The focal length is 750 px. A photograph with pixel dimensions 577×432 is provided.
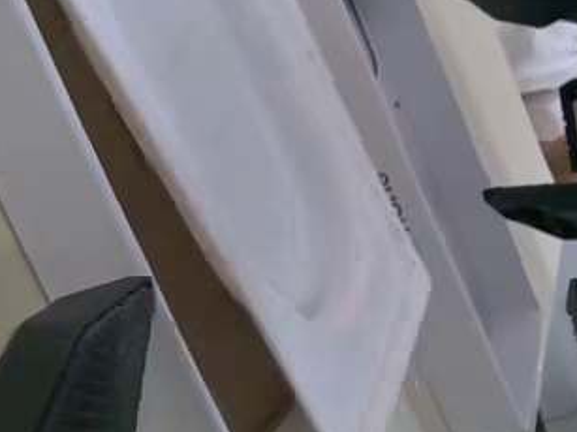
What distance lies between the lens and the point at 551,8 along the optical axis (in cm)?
27.0

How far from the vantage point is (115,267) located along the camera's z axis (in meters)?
0.124

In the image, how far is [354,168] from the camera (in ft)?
0.757

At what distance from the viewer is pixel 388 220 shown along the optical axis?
0.794ft

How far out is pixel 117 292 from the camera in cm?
10.0

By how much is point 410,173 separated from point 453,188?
0.260 feet

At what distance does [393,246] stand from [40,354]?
17.5cm

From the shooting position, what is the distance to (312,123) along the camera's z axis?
21.6 cm

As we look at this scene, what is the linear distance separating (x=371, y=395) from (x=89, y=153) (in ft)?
0.304

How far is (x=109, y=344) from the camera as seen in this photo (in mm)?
87

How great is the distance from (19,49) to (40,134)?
1.4cm

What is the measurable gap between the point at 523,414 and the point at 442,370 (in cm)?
5.6

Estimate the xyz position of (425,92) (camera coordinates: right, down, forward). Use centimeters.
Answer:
(6.5, -5.9, 35.4)

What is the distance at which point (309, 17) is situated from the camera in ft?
0.889

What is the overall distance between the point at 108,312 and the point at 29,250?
4.2cm

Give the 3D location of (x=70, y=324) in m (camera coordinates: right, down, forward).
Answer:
(-0.024, 0.012, 0.082)

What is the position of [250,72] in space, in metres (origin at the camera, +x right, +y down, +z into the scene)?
(-0.010, -0.039, 0.200)

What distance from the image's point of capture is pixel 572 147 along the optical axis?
29.5 centimetres
